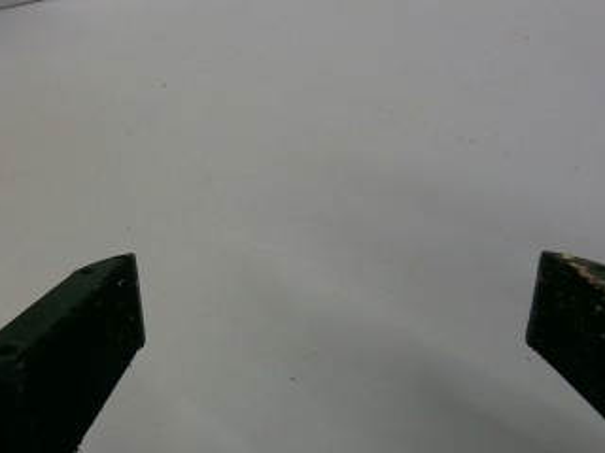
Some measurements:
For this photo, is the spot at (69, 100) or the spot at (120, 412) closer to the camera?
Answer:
spot at (120, 412)
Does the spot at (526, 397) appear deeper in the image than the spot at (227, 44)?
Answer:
No.
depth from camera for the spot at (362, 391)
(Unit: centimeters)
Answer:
12.8
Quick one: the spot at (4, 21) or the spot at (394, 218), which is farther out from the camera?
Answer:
spot at (4, 21)
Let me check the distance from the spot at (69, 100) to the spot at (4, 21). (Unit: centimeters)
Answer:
11.6
